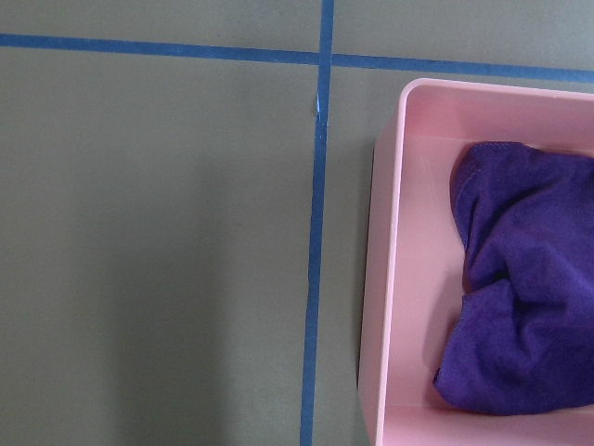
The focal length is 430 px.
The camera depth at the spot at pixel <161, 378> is 346 mm.
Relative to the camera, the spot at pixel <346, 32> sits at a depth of 354 mm.
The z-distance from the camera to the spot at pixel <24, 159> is 341 mm.
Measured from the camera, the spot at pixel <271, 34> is 351 mm away.
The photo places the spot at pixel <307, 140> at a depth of 352 mm.
